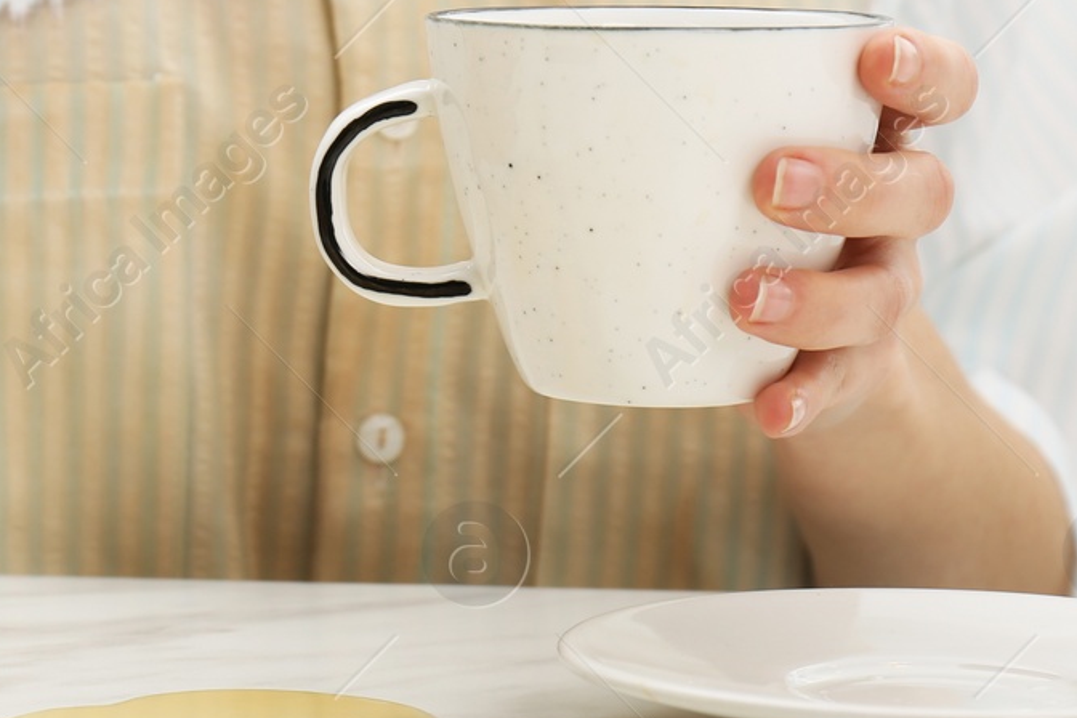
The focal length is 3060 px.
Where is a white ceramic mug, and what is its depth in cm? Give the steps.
Pixel: (616, 183)
Edges: (329, 255), (872, 122)
Apparent span = √((872 − 329)² + (255 − 122)²) = 559 px
Real span ≈ 11.2 cm
Distance = focal length × real span ÷ apparent span = 3060 × 11.2 ÷ 559 = 61.3 cm
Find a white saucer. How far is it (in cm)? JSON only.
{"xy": [944, 667], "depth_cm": 63.5}
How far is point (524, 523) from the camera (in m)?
0.841
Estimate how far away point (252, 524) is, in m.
0.836
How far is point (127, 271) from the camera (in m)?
0.826
